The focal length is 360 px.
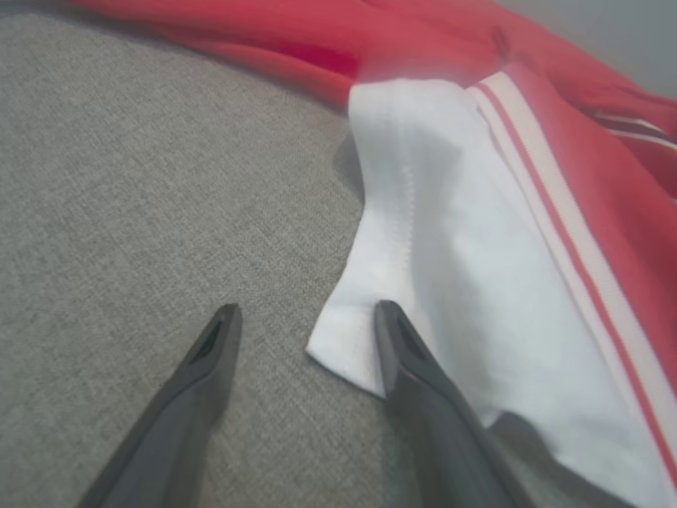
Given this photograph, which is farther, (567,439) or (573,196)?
(573,196)

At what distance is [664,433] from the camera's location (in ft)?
0.311

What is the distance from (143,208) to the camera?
0.343ft

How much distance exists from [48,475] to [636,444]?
0.122 metres

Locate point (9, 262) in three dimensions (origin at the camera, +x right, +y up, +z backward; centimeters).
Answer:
(-8.9, -0.2, -9.0)

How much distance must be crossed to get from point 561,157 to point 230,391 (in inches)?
5.13

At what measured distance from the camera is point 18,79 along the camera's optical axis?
12.4 centimetres

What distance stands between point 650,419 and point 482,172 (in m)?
0.074

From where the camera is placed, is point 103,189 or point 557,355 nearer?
point 557,355

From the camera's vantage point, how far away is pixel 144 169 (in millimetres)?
112

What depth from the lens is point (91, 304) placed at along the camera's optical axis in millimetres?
88

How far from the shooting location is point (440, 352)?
0.299ft

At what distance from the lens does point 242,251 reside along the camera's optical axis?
10.3 centimetres

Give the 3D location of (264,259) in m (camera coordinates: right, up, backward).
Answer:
(-0.021, -0.002, -0.103)

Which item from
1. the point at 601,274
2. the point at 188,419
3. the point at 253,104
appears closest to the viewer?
the point at 188,419

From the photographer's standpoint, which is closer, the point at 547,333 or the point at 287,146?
the point at 547,333

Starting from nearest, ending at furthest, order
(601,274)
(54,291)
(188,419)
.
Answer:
1. (188,419)
2. (54,291)
3. (601,274)

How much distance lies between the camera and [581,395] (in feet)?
0.256

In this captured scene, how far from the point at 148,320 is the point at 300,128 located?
8.6 cm

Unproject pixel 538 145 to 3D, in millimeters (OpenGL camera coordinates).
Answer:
(69, 37, -132)

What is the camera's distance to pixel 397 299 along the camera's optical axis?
102mm

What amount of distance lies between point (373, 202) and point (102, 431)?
9.3 cm

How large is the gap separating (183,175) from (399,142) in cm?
6.8
